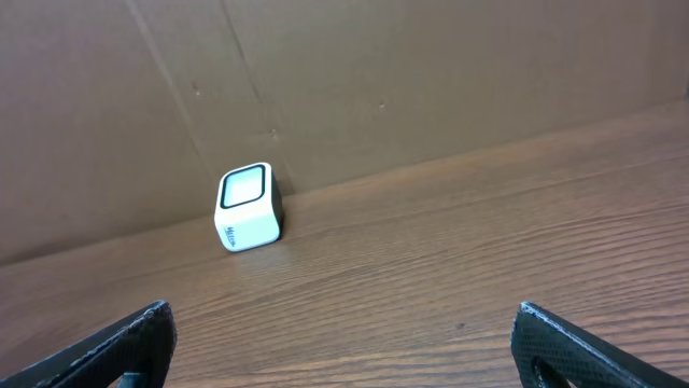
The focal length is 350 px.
Question: How much left-right adjustment before the fingers are lined up with the small white box at (248, 217), in centimetres?
Answer: 13.5 cm left

Question: How much further along its pointing direction must the tool tip go to reach the level of the small white box at (248, 217), in centimetres?
Answer: around 36.5 cm

